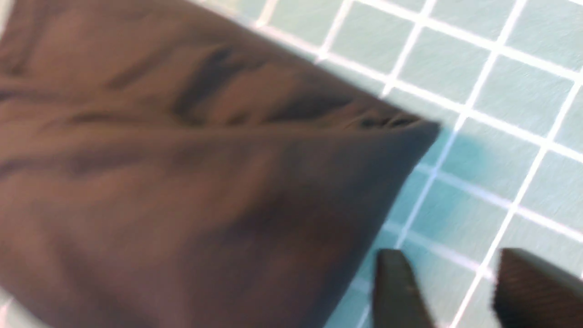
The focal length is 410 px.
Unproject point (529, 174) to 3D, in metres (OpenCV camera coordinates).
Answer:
(0.124, 0.001, 0.224)

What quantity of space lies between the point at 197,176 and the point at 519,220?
18.7cm

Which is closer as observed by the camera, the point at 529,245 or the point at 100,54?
the point at 529,245

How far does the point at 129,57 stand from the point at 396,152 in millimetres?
184

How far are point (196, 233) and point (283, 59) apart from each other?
0.119 meters

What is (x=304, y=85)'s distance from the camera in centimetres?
25.0

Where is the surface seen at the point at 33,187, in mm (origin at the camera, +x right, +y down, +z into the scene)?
(-181, 11, 282)

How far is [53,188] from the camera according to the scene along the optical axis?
278 millimetres

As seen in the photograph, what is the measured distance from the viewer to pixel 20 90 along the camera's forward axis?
11.45 inches

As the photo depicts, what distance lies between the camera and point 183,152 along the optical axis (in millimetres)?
260

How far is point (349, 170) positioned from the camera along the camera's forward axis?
24.3 cm

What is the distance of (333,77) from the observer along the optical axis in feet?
0.816

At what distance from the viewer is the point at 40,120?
283 mm

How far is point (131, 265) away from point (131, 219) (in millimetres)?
29

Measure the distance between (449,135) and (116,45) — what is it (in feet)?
0.728

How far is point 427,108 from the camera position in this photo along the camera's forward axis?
0.238 metres

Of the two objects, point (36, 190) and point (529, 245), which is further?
point (36, 190)

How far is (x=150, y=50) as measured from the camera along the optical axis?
270mm

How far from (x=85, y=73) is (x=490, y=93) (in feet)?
0.849

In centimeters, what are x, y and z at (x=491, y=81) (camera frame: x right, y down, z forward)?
(10.6, -5.0, 23.0)
